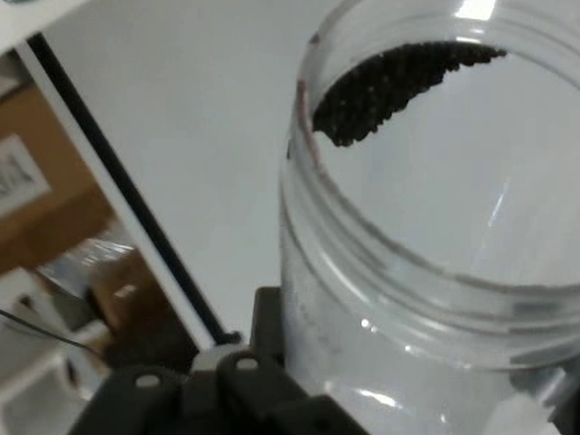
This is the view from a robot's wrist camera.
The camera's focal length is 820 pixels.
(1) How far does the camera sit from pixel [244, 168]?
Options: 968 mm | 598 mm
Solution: 968 mm
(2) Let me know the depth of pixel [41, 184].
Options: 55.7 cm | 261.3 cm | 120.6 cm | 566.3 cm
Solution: 120.6 cm
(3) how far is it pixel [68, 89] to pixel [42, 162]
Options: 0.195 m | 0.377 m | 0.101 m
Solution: 0.377 m
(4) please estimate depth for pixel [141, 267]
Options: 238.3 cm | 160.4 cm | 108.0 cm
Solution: 160.4 cm
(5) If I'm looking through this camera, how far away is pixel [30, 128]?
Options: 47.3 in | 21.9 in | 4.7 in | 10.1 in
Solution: 47.3 in
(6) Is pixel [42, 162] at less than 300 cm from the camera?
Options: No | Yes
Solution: Yes
